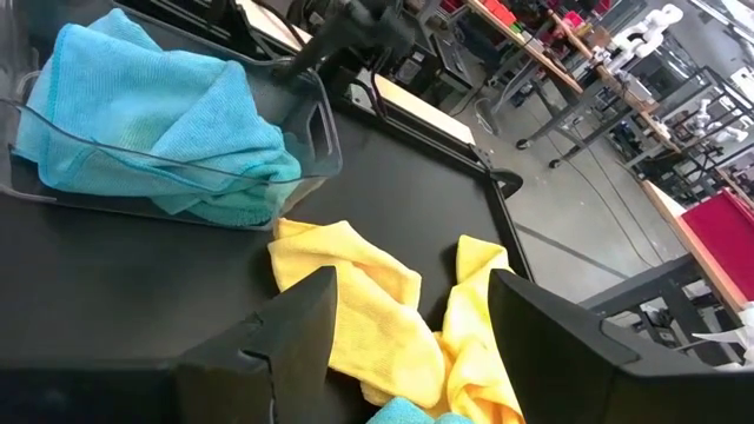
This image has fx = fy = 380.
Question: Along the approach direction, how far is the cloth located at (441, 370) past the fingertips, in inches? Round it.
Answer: 7

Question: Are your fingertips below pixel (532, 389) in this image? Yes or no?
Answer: no

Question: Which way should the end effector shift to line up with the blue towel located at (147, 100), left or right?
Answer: left

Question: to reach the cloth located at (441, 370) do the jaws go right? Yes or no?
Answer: yes

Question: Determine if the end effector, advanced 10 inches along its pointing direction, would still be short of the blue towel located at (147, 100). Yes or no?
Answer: no

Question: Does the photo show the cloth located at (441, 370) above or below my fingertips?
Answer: below

